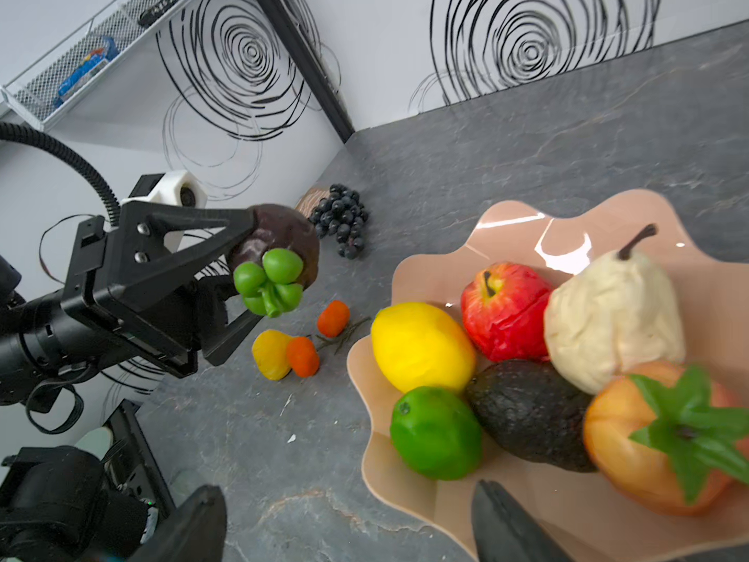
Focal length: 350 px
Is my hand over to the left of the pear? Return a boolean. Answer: True
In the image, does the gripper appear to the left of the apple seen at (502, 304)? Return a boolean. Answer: True
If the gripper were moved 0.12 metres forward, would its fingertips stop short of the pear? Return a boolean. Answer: False
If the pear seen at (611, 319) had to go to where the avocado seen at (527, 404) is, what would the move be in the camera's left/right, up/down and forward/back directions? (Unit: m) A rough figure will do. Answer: 0.03 to the left, 0.05 down, 0.03 forward
